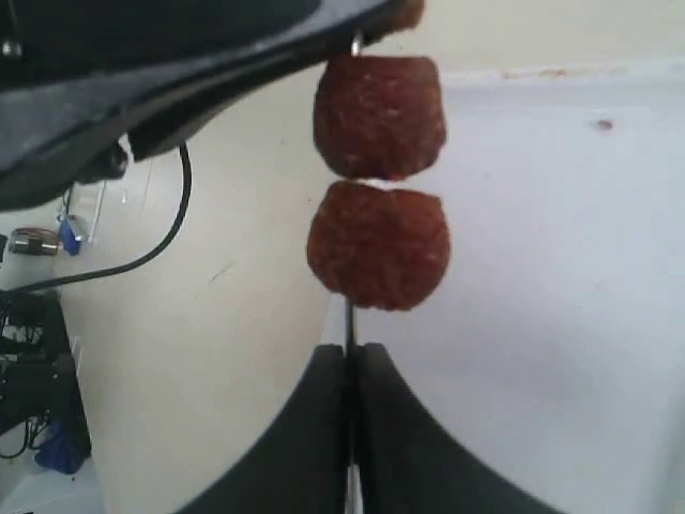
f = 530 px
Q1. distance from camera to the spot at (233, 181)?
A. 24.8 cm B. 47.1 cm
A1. B

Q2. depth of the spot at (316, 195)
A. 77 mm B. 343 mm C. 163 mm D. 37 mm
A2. B

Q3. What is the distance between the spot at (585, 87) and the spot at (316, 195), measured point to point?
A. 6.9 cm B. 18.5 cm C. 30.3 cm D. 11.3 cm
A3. B

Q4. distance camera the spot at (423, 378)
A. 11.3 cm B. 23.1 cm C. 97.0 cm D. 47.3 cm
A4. B

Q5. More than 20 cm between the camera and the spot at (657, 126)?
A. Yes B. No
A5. B

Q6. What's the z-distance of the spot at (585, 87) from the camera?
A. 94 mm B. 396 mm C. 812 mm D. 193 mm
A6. D

